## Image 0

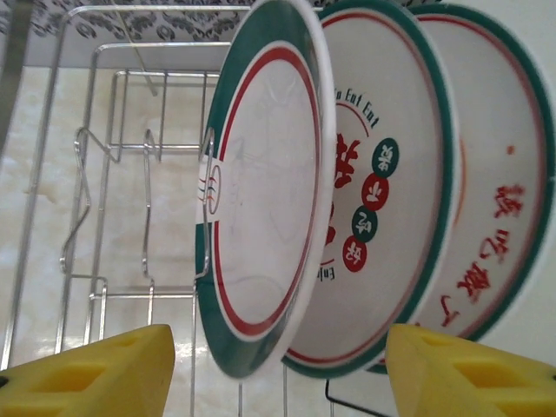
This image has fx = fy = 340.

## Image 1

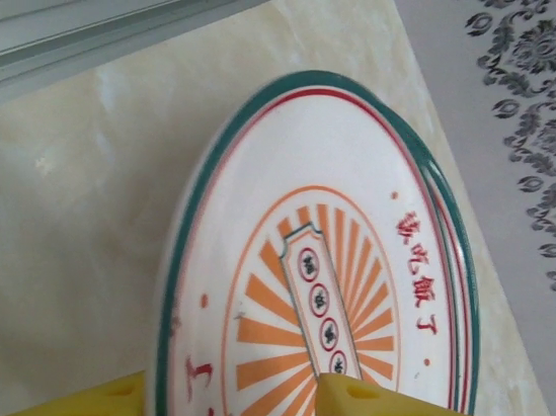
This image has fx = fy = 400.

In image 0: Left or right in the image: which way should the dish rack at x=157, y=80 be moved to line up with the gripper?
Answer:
Right.
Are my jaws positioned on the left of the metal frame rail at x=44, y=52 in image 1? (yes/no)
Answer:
No.
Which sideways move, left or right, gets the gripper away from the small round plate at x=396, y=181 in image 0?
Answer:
Left.
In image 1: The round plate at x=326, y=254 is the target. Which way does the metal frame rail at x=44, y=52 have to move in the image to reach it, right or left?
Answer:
Right.
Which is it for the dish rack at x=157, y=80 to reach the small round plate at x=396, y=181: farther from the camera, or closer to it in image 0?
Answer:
Closer.
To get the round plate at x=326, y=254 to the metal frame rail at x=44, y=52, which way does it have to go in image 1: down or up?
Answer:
Up.
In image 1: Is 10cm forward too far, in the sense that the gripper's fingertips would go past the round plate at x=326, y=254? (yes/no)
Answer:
Yes.
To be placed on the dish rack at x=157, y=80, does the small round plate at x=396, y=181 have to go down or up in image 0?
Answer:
Up.
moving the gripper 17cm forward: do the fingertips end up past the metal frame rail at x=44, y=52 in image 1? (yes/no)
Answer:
Yes.
